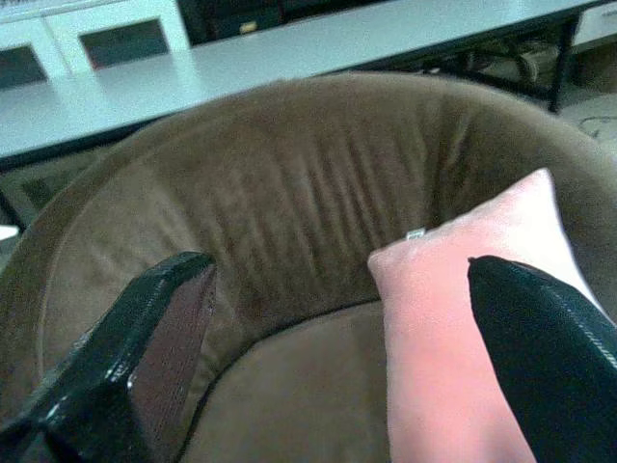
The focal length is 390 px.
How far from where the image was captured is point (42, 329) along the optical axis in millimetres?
408

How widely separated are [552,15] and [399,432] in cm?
93.0

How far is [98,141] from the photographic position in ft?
2.04

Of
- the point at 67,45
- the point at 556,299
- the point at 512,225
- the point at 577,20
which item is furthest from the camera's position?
the point at 67,45

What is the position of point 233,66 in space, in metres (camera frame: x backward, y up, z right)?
(-0.857, 0.367, -0.175)

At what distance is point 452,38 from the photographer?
2.595 feet

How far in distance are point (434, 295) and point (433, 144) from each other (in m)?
0.26

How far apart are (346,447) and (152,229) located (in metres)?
0.37

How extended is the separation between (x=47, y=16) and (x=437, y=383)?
139.6 centimetres

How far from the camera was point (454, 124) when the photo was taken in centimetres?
57.9

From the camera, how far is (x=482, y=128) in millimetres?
562

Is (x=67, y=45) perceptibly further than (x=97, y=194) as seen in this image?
Yes

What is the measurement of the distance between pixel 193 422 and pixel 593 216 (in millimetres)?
596

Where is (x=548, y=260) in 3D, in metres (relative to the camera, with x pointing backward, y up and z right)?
(-0.439, -0.031, 0.264)

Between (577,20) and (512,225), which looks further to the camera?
(577,20)

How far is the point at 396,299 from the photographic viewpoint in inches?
18.98

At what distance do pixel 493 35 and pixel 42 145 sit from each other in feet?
2.86

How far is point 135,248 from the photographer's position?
498 millimetres

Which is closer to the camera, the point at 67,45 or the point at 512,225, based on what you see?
the point at 512,225

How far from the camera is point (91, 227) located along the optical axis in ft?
1.57

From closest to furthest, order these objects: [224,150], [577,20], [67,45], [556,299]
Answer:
[556,299]
[224,150]
[577,20]
[67,45]

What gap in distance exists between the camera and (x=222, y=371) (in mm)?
602

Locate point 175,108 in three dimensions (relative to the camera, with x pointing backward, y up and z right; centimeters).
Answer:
(-65.4, 20.9, -23.1)
